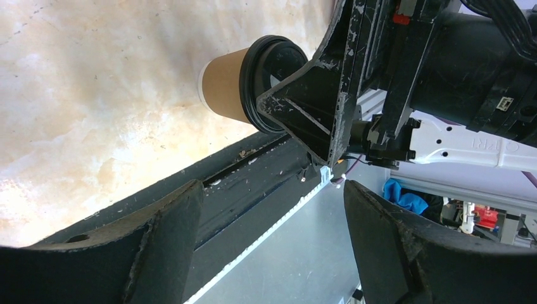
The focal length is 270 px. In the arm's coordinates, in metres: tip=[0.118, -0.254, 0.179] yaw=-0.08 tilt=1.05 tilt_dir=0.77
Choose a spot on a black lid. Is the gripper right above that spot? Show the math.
Black lid: at (275, 57)
Where the gripper would land: (138, 153)
Gap right in the picture ~ 0.075 m
Gap up in the picture ~ 0.085 m
Picture right, in the arm's axes = (cos(yaw), sin(yaw)) = (cos(-0.08), sin(-0.08)) = (0.997, -0.080)
Picture up, in the arm's axes = (-sin(yaw), cos(yaw)) = (0.080, 0.997)
Move = gap right * picture right + gap up * picture up = 0.075 * (0.997, -0.080) + 0.085 * (0.080, 0.997) = (0.082, 0.079) m
Goal = tip + move = (0.118, -0.254) + (0.082, 0.079) = (0.200, -0.175) m
Length of the move = sqrt(0.082**2 + 0.079**2) = 0.114 m
Lined up (within 0.02 m)? 0.114 >= 0.02, so no
